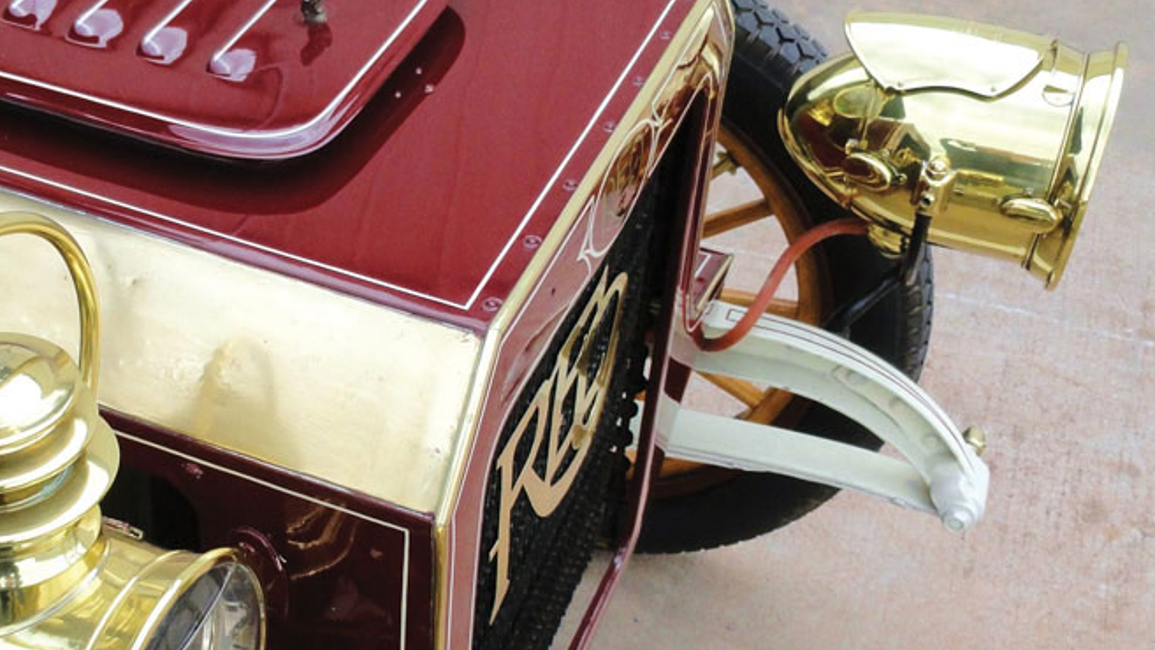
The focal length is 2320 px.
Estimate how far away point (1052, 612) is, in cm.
160.5
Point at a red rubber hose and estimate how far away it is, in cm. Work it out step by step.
Pixel: (776, 281)
Edge pixels: (704, 350), (860, 220)
Apparent span = √((860 − 704)² + (350 − 220)²) = 203 px
Physical span ≈ 11.7 cm
Distance = focal length × physical span / apparent span = 2320 × 11.7 / 203 = 133.7 cm
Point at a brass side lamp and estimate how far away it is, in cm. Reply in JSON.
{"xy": [32, 606], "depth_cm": 92.1}
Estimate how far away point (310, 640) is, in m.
1.026
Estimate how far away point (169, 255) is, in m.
0.992
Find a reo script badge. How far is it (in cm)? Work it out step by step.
Pixel: (558, 424)
Edge pixels: (489, 617), (623, 273)
Apparent span = √((623 − 489)² + (617 − 273)²) = 369 px
Physical span ≈ 19.0 cm
Distance = focal length × physical span / apparent span = 2320 × 19.0 / 369 = 119.5 cm
